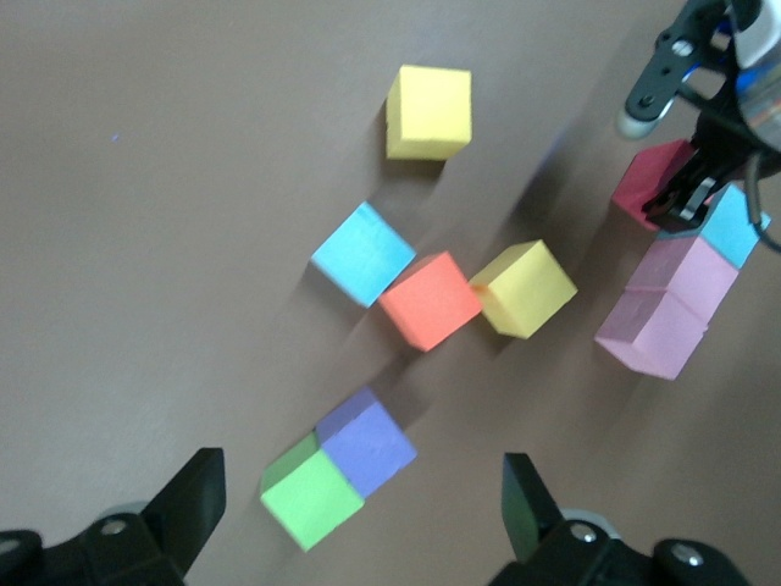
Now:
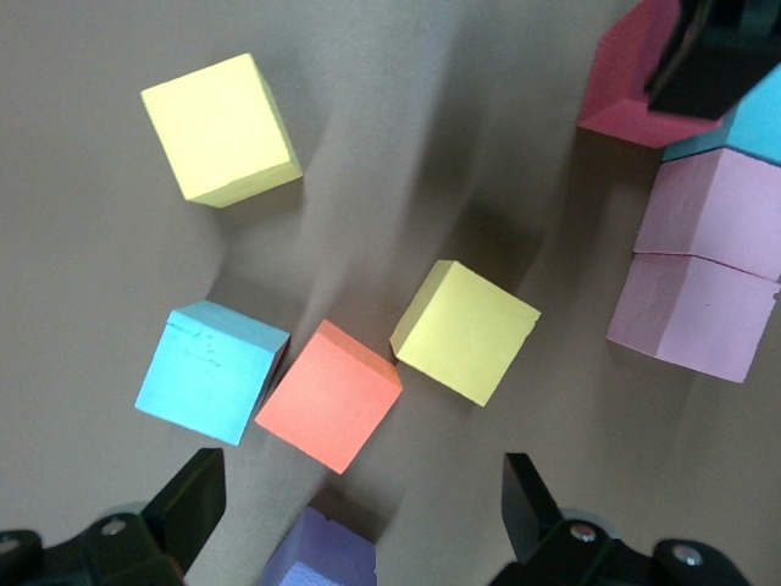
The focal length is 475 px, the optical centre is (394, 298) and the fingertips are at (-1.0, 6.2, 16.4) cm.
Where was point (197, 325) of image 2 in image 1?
[375, 217]
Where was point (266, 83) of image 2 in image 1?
[471, 92]
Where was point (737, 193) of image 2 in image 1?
[699, 264]
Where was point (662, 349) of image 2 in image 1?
[635, 343]
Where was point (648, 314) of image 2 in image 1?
[630, 323]
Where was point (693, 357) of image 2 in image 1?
[652, 353]
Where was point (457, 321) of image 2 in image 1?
[529, 277]
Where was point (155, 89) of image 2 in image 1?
[409, 67]
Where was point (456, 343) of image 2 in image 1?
[525, 291]
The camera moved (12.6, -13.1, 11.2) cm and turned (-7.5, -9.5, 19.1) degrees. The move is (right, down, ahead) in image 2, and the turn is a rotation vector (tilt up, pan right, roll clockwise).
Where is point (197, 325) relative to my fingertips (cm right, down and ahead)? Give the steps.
Same point in image 1: (375, 217)
Lens distortion: small
With the camera's turn undone = (375, 217) rotated by (7.5, 9.5, -19.1) degrees = (416, 150)
Disparity in x = 416 − 197 = 219 px
Pixels from centre = 416 − 394 = 22 px
Depth = (focal length × move right − pixels from centre × move ahead) ÷ disparity = (475 × 12.6 − 22 × 11.2) ÷ 219 = (5985 − 246.4) ÷ 219 = 5738.6 ÷ 219 = 26.2 cm
Right of the camera = (x − centre x) × depth ÷ focal length = (197 − 394) × 26.2 ÷ 475 = -10.9 cm
Down from the camera = (y − centre y) × depth ÷ focal length = (325 − 298) × 26.2 ÷ 475 = 1.5 cm
Offset = (right, down, depth) − fingertips = (-10.9, 1.5, 26.2) − (-1.0, 6.2, 16.4) = (-9.9, -4.7, 9.8) cm
Is that point where the fingertips would close? no
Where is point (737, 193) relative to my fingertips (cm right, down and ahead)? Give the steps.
Same point in image 1: (699, 264)
Lens distortion: small
With the camera's turn undone = (699, 264) rotated by (7.5, 9.5, -19.1) degrees = (792, 62)
Disparity in y = 62 − 193 = -131 px
Pixels from centre = 62 − 298 = -236 px
Depth = (focal length × move down − pixels from centre × move ahead) ÷ disparity = (475 × (-13.1) − (-236) × 11.2) ÷ (-131) = (-6222.5 − (-2643.2)) ÷ (-131) = -3579.3 ÷ (-131) = 27.3 cm
Right of the camera ≈ 20.0 cm
Down from the camera ≈ -6.1 cm
Offset = (right, down, depth) − fingertips = (20.0, -6.1, 27.3) − (-1.0, 6.2, 16.4) = (21.0, -12.3, 10.9) cm
Is that point where the fingertips would close? no
